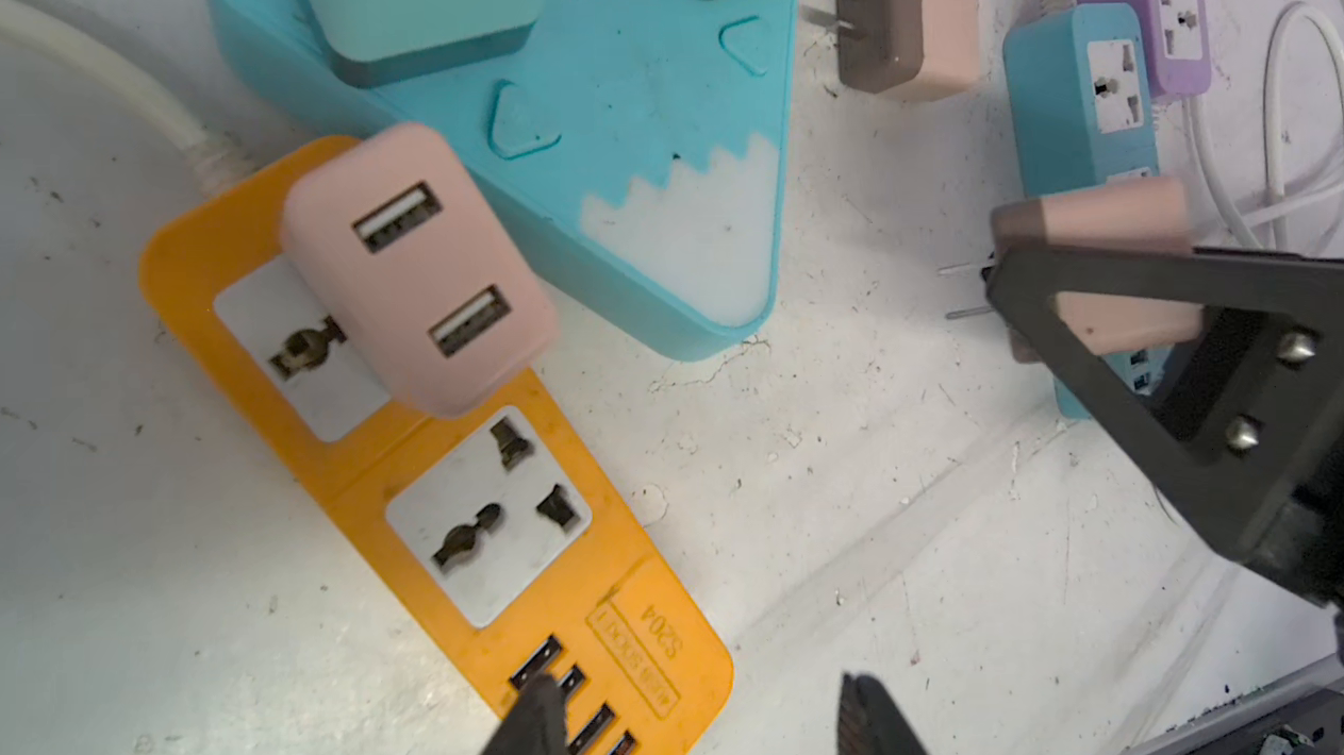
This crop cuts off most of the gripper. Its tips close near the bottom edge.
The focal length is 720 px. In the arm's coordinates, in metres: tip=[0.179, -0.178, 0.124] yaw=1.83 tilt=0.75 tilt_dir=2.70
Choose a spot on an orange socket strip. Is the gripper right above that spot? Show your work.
Orange socket strip: at (607, 624)
Going straight down, the gripper lands at: (528, 579)
Offset right in the image ≈ 0.019 m
Offset up in the image ≈ -0.013 m
Image right, in the arm's axes = (cos(yaw), sin(yaw)) = (cos(1.83), sin(1.83)) = (-0.256, 0.967)
Image up, in the arm's axes = (-sin(yaw), cos(yaw)) = (-0.967, -0.256)
Move = offset right × image right + offset up × image up = 0.019 × (-0.256, 0.967) + (-0.013) × (-0.967, -0.256) = (0.008, 0.022) m
Target = tip + move = (0.179, -0.178) + (0.008, 0.022) = (0.187, -0.156) m
Length of the move = √(0.008² + 0.022²) = 0.023 m
Lined up (within 0.02 m)? 0.023 ≥ 0.02, so no
